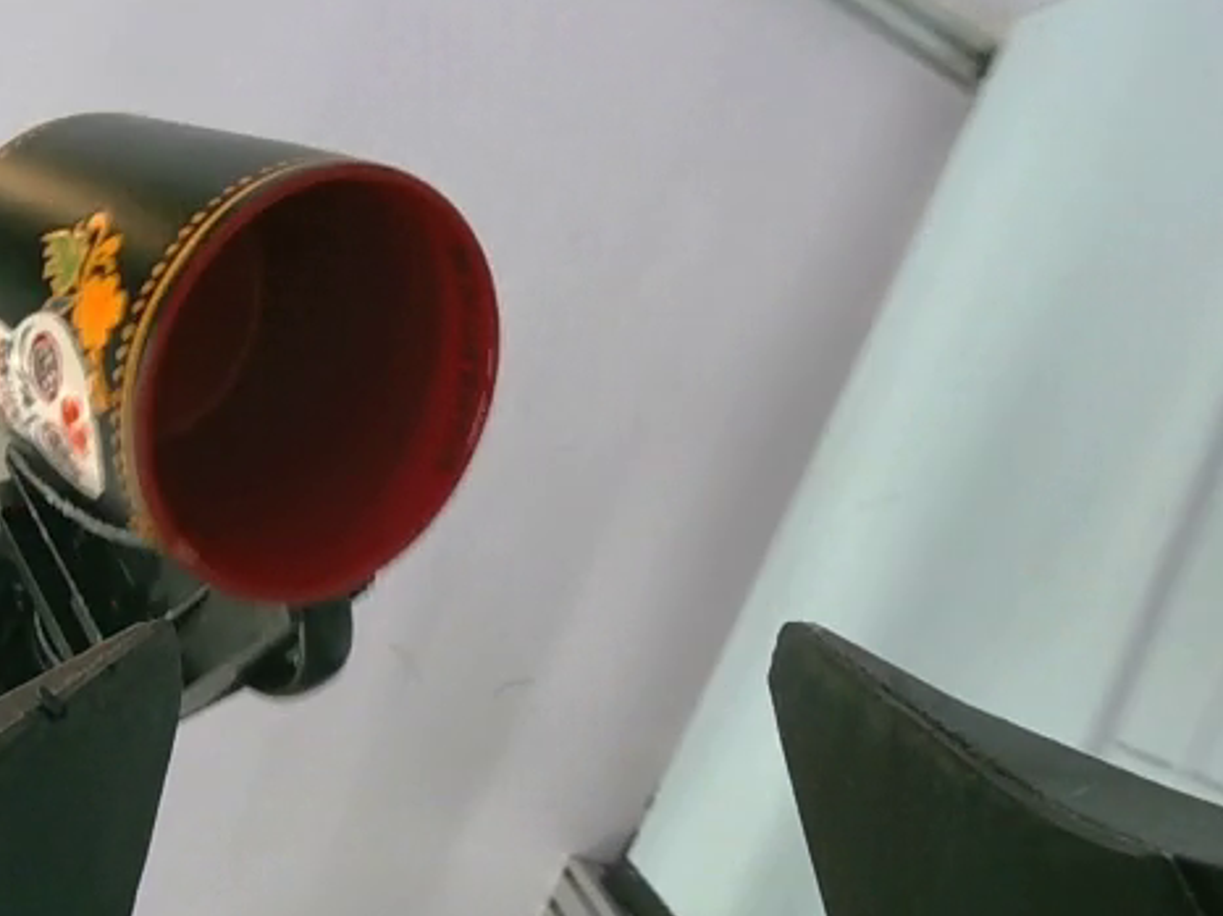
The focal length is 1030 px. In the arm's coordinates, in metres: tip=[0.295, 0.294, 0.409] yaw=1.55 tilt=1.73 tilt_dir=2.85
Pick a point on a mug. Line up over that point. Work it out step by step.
Mug: at (208, 347)
Where the gripper would land: right of the image
Error right in the image ≈ -0.052 m
Error up in the image ≈ 0.147 m
Image right, in the arm's axes = (cos(yaw), sin(yaw)) = (cos(1.55), sin(1.55)) = (0.021, 1.000)
Image up, in the arm's axes = (-sin(yaw), cos(yaw)) = (-1.000, 0.021)
Move = error right * image right + error up * image up = -0.052 * (0.021, 1.000) + 0.147 * (-1.000, 0.021) = (-0.148, -0.049) m
Goal = tip + move = (0.295, 0.294) + (-0.148, -0.049) = (0.147, 0.245) m
Length of the move = sqrt((-0.148)^2 + (-0.049)^2) = 0.156 m
Lined up to begin with (within 0.02 m)? 0.156 >= 0.02, so no
